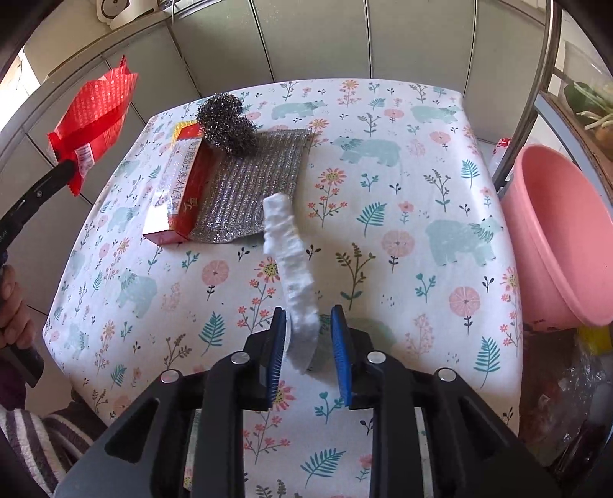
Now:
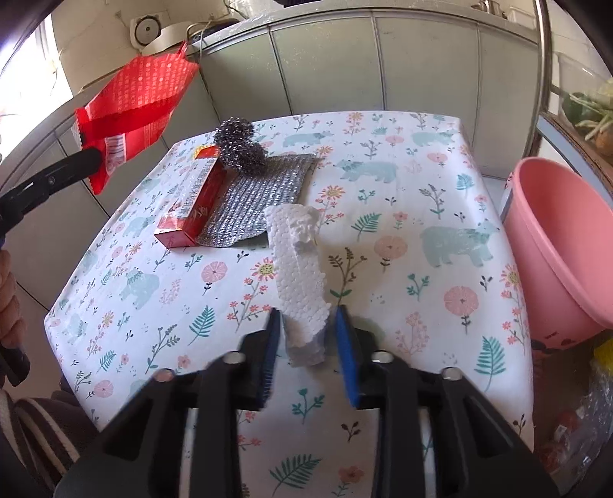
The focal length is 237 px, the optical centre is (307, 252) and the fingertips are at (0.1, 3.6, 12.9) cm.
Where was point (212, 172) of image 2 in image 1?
[197, 156]
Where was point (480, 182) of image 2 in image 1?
[485, 172]
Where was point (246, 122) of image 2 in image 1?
[233, 97]
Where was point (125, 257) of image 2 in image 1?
[114, 257]
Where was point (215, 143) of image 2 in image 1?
[198, 121]
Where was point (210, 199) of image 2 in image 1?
[199, 186]
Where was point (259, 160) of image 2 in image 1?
[249, 139]
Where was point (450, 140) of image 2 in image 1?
[452, 117]
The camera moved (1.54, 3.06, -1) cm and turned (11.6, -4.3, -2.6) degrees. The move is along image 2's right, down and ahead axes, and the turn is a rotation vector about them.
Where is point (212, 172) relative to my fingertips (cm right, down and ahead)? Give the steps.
Same point in image 1: (197, 156)
Lens distortion: too large to triangulate
Depth by eye ≈ 22.2 cm
Right of the camera ≈ -9.9 cm
Down from the camera ≈ -8.3 cm
Offset = (right, down, depth) - fingertips = (-9.9, -8.3, 22.2) - (0.1, 3.6, 12.9) = (-10.0, -11.9, 9.3) cm
Between the fingers? no
